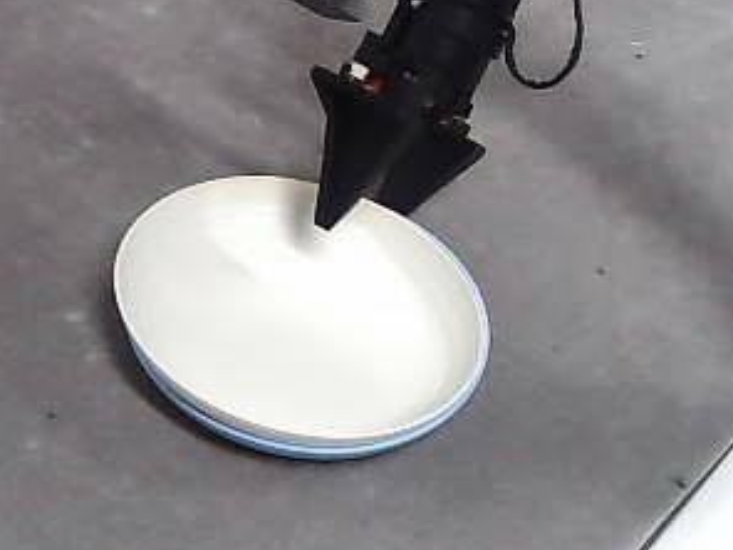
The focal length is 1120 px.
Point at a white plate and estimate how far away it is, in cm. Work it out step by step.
Pixel: (315, 338)
Edges: (116, 259), (481, 372)
Apparent size = √((481 − 116)² + (372 − 259)²) = 382 px
Actual size ≈ 20.4 cm
Distance from the camera = focal length × actual size / apparent size = 1120 × 20.4 / 382 = 59.8 cm
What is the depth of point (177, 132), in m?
0.728
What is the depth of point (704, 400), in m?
0.647
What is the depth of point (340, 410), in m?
0.587
